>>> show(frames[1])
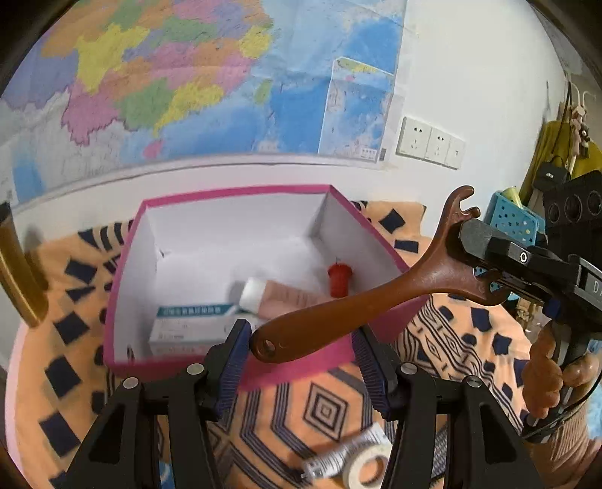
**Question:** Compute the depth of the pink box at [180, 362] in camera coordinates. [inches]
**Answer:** Roughly 5.1 inches.

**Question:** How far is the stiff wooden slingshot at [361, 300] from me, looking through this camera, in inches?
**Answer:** Roughly 3.7 inches.

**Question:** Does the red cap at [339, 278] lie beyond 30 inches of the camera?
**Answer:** No.

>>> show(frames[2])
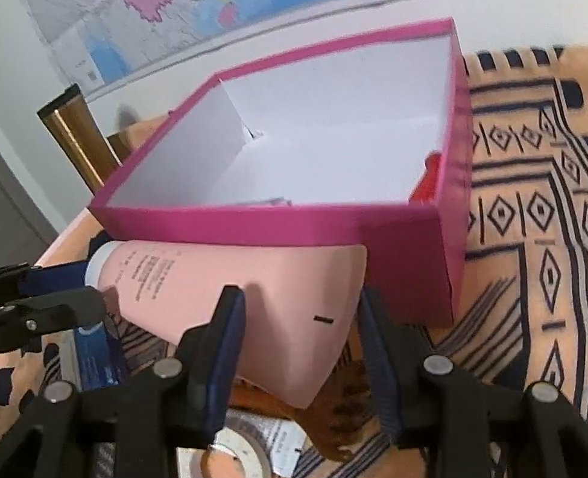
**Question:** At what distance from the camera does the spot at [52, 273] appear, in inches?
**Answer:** Roughly 7.9 inches.

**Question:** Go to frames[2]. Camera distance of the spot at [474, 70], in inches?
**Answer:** Roughly 12.3 inches.

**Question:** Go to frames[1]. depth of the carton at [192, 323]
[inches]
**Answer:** Roughly 8.9 inches.

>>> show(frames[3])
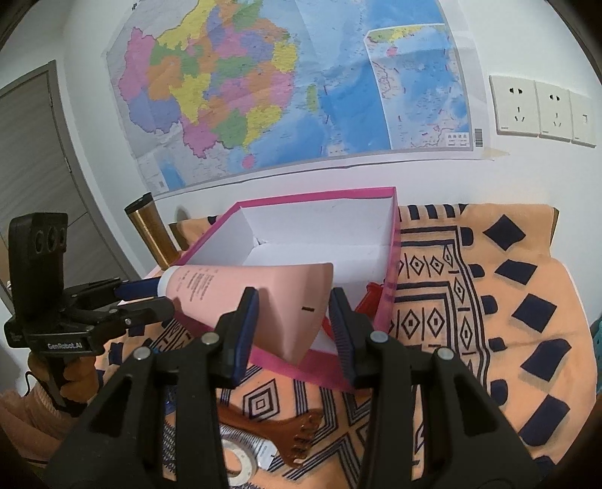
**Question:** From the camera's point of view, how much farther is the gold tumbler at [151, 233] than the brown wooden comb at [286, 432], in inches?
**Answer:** Roughly 13.3 inches.

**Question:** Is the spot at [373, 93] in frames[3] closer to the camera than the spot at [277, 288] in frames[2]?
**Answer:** No.

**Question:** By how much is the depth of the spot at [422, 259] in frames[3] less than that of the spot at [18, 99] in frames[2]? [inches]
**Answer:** 21.3 inches.

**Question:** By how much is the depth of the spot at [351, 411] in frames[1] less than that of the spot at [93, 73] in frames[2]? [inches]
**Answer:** 16.2 inches.

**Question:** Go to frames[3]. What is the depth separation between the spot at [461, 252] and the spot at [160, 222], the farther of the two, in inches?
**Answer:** Roughly 9.4 inches.

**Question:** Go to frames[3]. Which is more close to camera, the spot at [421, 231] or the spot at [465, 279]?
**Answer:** The spot at [465, 279].

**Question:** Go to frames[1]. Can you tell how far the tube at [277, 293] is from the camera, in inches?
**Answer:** Roughly 10.4 inches.

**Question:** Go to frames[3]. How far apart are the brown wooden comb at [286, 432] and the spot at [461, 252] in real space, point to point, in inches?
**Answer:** Roughly 13.5 inches.

